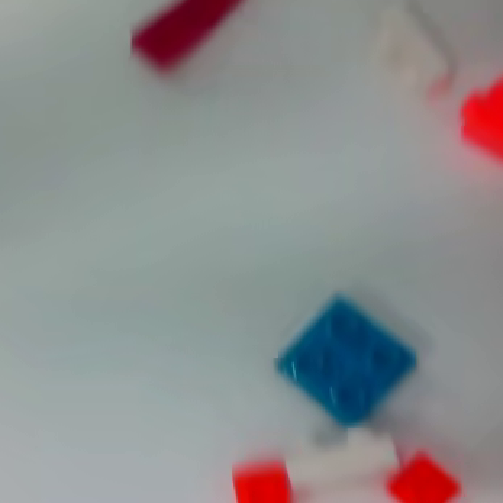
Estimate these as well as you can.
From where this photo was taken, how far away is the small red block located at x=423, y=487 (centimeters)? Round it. About 26 cm.
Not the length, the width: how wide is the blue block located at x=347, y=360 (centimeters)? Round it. 3 cm
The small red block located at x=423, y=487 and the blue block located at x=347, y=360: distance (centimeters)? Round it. They're about 4 cm apart.
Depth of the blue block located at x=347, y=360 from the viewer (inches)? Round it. Close to 11 in.
